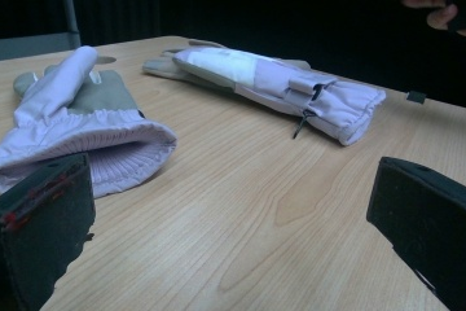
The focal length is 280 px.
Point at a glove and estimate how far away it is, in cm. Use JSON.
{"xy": [334, 103], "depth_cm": 26.5}
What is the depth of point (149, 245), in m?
0.157
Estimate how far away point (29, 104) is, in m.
0.215
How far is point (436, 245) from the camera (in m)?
0.065
